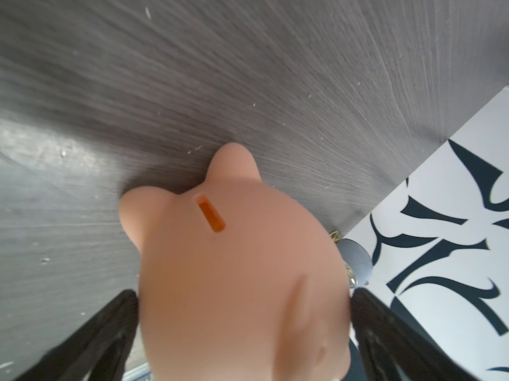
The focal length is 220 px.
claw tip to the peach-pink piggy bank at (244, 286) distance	24 millimeters
